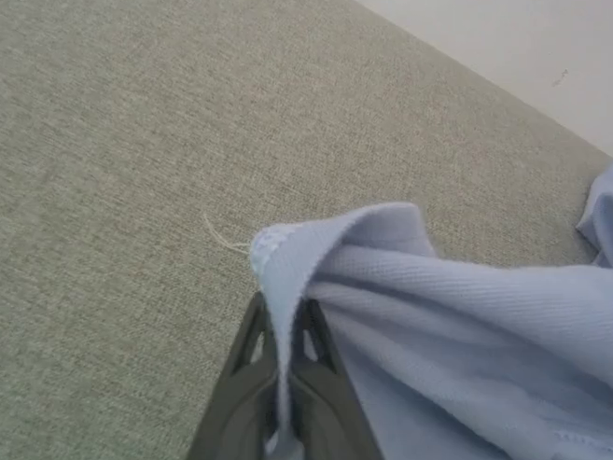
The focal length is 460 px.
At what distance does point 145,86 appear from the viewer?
0.198 meters

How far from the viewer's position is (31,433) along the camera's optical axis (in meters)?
0.117

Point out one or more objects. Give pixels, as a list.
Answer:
- blue hem (303, 265)

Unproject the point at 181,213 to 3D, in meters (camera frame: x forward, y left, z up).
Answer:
(0.167, 0.045, 0.006)

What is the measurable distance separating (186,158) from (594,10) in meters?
0.477

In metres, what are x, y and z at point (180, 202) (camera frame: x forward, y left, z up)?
(0.169, 0.046, 0.010)

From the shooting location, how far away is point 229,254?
0.537 feet

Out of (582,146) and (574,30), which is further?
(574,30)

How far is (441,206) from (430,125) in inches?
2.67

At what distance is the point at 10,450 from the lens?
0.373 feet

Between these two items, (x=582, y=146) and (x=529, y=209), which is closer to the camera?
(x=529, y=209)

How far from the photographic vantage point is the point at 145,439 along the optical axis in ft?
0.411

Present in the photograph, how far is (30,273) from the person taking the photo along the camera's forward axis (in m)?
0.138

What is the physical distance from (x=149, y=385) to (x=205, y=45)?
0.561 feet

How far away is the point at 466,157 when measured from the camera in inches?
10.31

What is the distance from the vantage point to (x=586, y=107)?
0.529 m

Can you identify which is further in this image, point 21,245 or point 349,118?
point 349,118

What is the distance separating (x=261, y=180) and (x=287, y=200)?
1.4 cm
